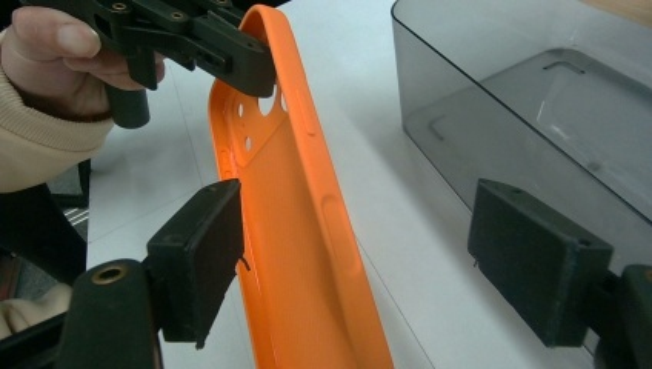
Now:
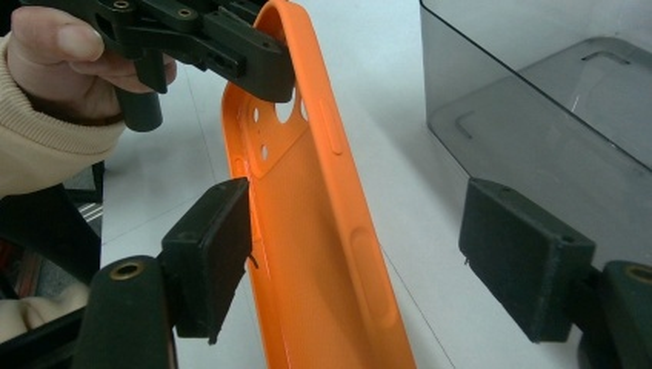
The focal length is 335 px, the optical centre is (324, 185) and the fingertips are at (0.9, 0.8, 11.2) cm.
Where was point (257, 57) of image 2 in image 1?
[242, 56]
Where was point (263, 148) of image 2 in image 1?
[247, 139]
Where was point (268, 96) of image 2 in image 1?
[252, 91]
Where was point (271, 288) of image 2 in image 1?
[259, 289]
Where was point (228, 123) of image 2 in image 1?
[214, 117]
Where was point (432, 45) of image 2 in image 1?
[404, 54]
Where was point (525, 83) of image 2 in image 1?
[486, 93]
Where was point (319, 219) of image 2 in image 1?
[300, 208]
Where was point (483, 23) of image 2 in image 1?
[453, 35]
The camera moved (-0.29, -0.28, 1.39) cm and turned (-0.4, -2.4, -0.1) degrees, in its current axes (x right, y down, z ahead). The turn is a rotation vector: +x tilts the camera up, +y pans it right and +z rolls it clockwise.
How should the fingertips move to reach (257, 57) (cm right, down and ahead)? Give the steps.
Same point in image 1: (242, 56)
Lens distortion: small
With the camera's turn undone = (242, 56) rotated by (0.4, 2.4, 0.1) degrees = (257, 54)
Parallax in y = 54 - 57 = -3 px, too small to triangulate
Depth by eye ≈ 13.1 cm
Right of the camera = (x - centre x) * depth / focal length = (257 - 324) * 13.1 / 335 = -2.6 cm
Down from the camera = (y - centre y) * depth / focal length = (57 - 185) * 13.1 / 335 = -5.0 cm
From the fingertips = (right, down, depth) - fingertips = (-2.6, -5.0, 13.1) - (0.9, 0.8, 11.2) = (-3.5, -5.8, 1.9) cm
If I closed now, would that point be between the fingertips? no
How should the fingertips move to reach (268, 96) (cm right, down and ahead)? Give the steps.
Same point in image 1: (252, 91)
Lens distortion: small
With the camera's turn undone = (252, 91) rotated by (0.4, 2.4, 0.1) degrees = (267, 89)
Parallax in y = 89 - 96 = -7 px, too small to triangulate
Depth by eye ≈ 13.7 cm
Right of the camera = (x - centre x) * depth / focal length = (268 - 324) * 13.7 / 335 = -2.3 cm
Down from the camera = (y - centre y) * depth / focal length = (96 - 185) * 13.7 / 335 = -3.6 cm
From the fingertips = (right, down, depth) - fingertips = (-2.3, -3.6, 13.7) - (0.9, 0.8, 11.2) = (-3.2, -4.4, 2.5) cm
If I closed now, would that point be between the fingertips? no
